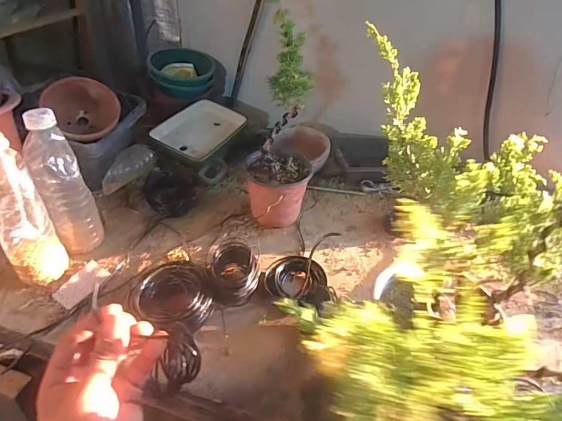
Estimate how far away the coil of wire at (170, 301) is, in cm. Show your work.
Edge pixels: (126, 298), (213, 299)
Physical size ≈ 11.3 cm
Size in the image = √((213 − 126)² + (299 − 298)²) = 87 px
Focal length ≈ 370 px
Depth = focal length × physical size ÷ size in the image = 370 × 11.3 ÷ 87 = 48.1 cm
